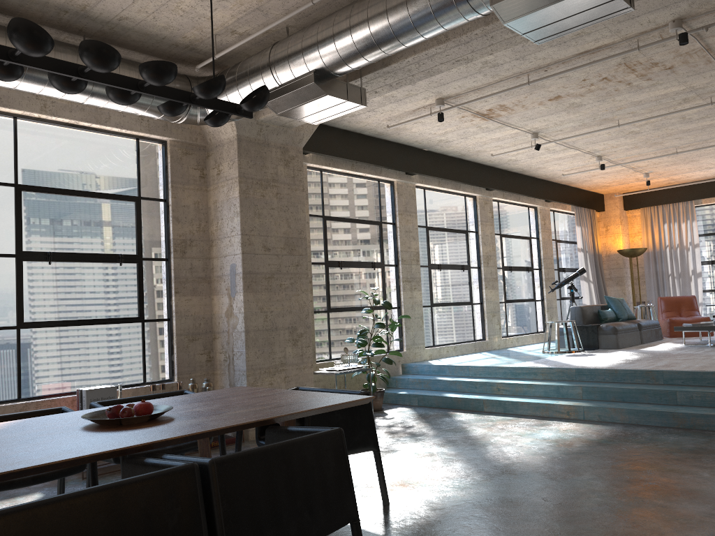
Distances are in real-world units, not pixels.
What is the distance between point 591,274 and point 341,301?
7423mm

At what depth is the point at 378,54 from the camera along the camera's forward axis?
4.71 m

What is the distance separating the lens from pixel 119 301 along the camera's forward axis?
606cm

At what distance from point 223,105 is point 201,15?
1915 millimetres

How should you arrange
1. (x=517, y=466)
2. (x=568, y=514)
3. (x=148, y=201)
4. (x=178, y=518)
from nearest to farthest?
(x=178, y=518) < (x=568, y=514) < (x=517, y=466) < (x=148, y=201)

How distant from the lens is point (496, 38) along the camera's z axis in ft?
15.9

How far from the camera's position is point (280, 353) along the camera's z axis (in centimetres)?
663

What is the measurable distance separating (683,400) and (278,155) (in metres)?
4.86

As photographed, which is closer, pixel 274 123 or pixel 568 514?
pixel 568 514

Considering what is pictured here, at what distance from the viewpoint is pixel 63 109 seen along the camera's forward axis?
5690 millimetres

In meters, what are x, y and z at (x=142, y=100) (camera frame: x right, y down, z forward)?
(-1.95, -1.52, 5.60)

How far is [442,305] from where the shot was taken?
991 cm

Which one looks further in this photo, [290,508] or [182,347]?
[182,347]

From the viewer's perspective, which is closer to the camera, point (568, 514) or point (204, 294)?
point (568, 514)

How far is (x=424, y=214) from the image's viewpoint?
32.1 ft

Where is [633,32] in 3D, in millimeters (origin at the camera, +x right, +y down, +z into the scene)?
(2529, -2158, 5671)

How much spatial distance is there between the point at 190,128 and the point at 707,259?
459 inches

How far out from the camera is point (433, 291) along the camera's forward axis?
978 cm

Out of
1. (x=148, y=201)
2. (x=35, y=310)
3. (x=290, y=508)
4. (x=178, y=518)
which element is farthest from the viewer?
(x=148, y=201)

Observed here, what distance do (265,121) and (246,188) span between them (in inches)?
30.2

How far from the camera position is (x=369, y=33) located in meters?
4.56

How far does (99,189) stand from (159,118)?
35.6 inches

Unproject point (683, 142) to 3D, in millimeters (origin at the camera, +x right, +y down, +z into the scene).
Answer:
(5206, -2010, 9876)
